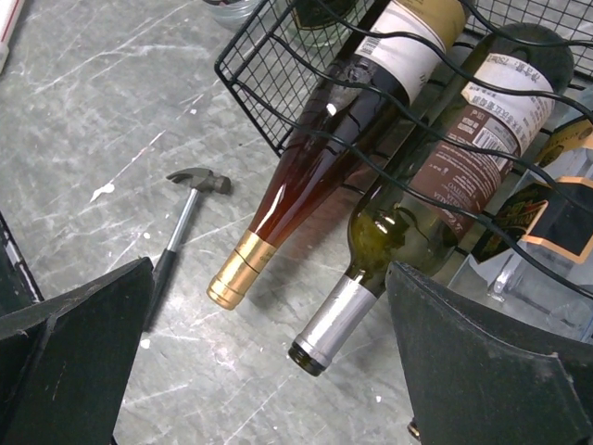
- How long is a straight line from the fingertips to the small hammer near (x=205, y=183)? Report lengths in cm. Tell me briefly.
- It measures 26.0 cm.
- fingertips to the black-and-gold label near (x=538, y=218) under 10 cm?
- no
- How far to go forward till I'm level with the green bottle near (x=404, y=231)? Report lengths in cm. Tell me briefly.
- 8.3 cm ahead.
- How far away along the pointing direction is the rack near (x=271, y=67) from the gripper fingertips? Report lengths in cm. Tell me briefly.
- I'd say 31.6 cm.
